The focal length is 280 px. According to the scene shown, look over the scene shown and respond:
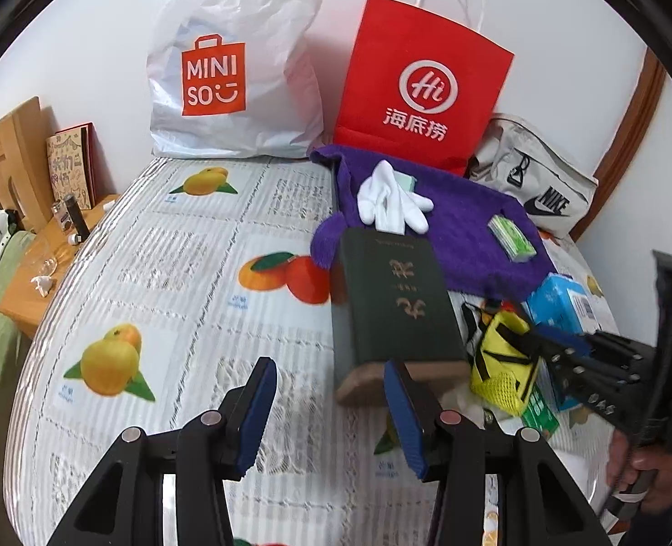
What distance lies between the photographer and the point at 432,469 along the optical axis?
6.0cm

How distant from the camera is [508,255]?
13.81 inches

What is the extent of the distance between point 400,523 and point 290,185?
0.365m

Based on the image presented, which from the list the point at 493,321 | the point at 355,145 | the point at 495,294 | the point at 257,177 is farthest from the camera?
the point at 355,145

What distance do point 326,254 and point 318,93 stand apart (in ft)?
0.847

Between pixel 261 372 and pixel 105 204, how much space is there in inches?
24.76

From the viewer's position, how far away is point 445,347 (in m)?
0.161

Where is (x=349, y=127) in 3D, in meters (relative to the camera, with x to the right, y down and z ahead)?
(0.021, -0.221, 0.385)

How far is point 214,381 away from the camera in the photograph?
0.173m

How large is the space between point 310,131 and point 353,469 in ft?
1.319

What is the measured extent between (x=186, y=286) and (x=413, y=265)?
18.7 centimetres

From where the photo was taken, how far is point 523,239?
0.349 meters

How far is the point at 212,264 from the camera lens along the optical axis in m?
0.237

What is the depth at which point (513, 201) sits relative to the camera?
1.349 ft

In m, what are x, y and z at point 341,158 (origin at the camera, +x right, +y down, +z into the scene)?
(0.008, -0.140, 0.320)

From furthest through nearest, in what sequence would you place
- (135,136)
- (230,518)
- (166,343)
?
1. (135,136)
2. (166,343)
3. (230,518)

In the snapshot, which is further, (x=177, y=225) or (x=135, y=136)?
(x=135, y=136)

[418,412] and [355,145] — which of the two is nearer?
[418,412]

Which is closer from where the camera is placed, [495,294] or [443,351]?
[443,351]

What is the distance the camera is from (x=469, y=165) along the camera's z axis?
0.457 metres

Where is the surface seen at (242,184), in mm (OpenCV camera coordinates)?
(-114, -111, 320)

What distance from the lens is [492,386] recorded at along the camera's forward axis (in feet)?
0.648

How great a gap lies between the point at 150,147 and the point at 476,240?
0.648 meters
